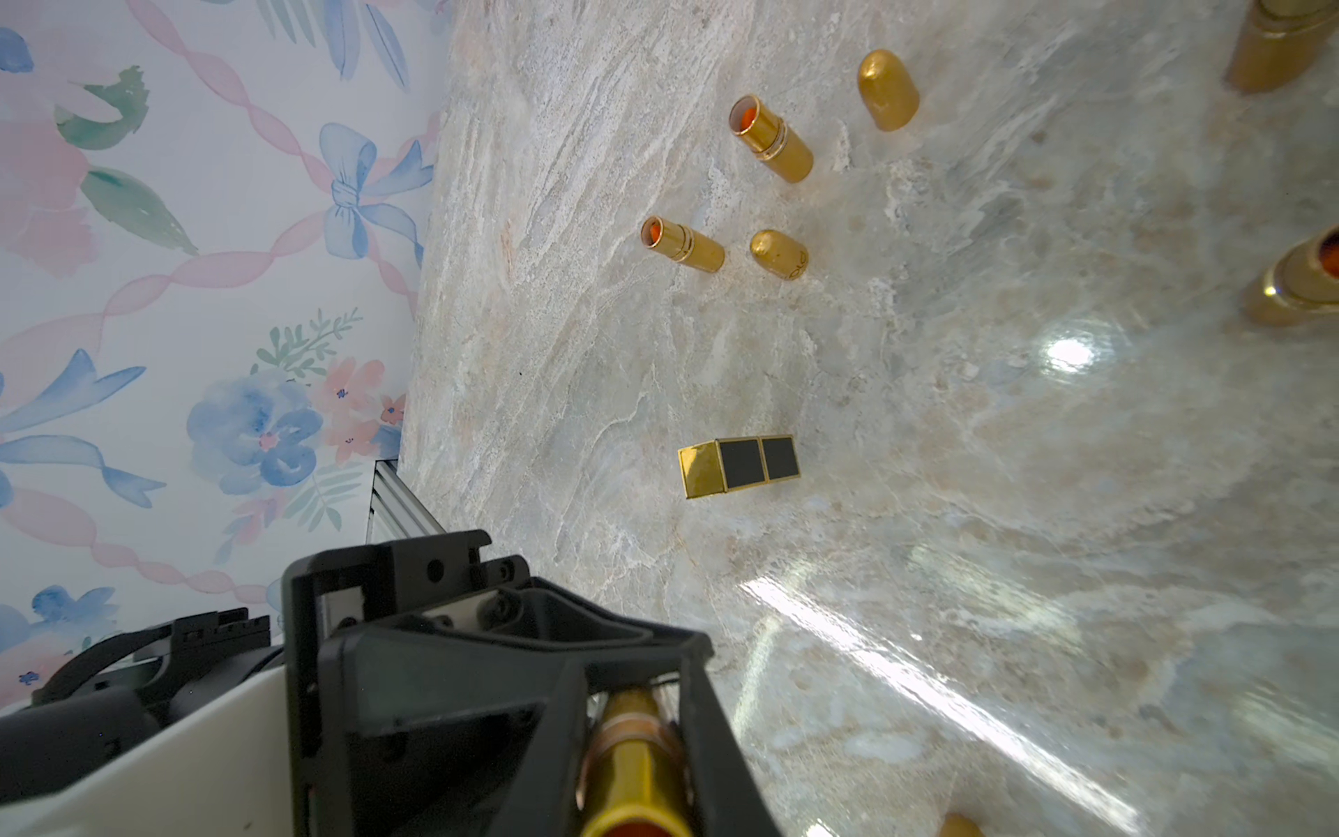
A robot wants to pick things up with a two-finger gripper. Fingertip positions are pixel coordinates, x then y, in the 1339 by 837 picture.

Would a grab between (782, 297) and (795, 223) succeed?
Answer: Yes

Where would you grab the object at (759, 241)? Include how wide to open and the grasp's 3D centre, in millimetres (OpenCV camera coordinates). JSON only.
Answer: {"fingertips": [[769, 296], [810, 223]], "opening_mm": 39, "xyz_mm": [80, -80, 252]}

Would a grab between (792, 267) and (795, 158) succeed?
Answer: No

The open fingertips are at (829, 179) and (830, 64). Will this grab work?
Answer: No

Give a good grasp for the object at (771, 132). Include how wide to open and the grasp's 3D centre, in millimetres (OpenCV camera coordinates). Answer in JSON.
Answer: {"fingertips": [[748, 182], [805, 103]], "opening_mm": 41, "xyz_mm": [69, -130, 237]}

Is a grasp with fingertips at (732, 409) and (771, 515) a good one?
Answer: Yes

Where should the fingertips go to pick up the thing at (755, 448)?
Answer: [[684, 440], [805, 493]]

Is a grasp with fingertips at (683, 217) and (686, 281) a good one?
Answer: Yes

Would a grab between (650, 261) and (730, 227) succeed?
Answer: Yes

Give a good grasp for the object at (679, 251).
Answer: [[675, 282], [702, 210]]

